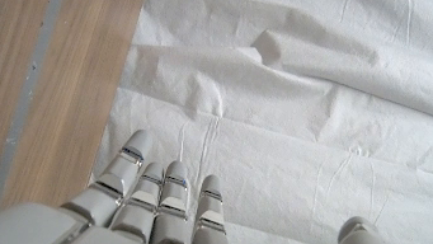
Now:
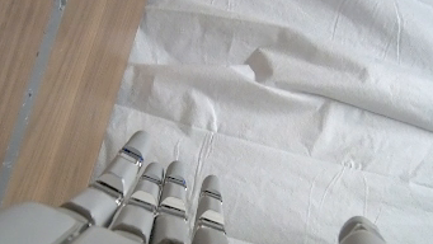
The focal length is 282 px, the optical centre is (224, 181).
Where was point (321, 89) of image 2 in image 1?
[329, 73]
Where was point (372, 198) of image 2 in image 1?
[379, 186]
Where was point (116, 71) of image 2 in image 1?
[119, 53]
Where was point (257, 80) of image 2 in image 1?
[264, 63]
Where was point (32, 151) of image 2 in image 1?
[36, 129]
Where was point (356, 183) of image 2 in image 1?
[363, 170]
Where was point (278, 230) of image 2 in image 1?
[284, 217]
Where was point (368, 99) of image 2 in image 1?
[377, 84]
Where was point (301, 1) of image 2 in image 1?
out of view
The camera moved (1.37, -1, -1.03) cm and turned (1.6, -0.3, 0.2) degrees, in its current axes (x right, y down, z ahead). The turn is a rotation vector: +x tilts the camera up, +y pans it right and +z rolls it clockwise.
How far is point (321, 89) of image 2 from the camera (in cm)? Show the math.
Same point in image 1: (329, 73)
Lens distortion: small, but non-square pixels can throw off triangulation
Depth ≈ 57.9 cm
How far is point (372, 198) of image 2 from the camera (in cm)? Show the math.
Same point in image 1: (379, 186)
Lens distortion: small
Without the rotation = (379, 186) rotated by (-1.6, 0.3, -0.2) degrees = (381, 193)
Disparity in x = 381 − 372 = 9 px, too small to triangulate
Depth ≈ 60.7 cm
